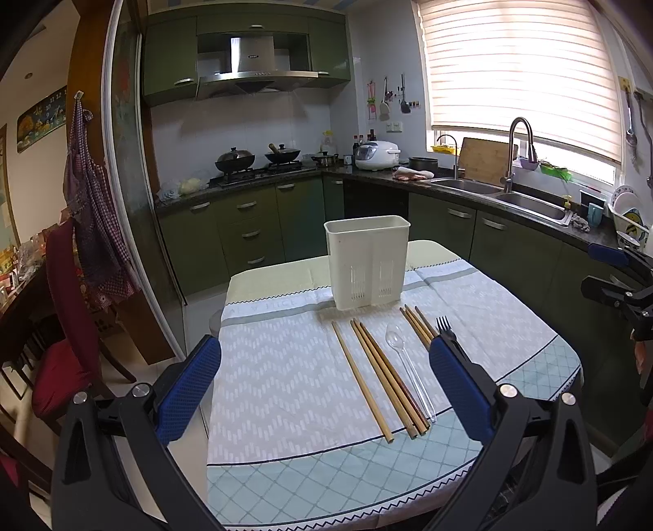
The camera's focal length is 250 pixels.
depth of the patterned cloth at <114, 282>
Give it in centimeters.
approx. 88.3 cm
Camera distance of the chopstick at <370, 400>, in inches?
approx. 11.6 in
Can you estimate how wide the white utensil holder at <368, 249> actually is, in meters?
approx. 0.138 m
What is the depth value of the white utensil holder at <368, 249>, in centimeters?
approx. 41.5 cm
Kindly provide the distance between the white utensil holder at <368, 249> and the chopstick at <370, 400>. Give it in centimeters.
approx. 23.8 cm
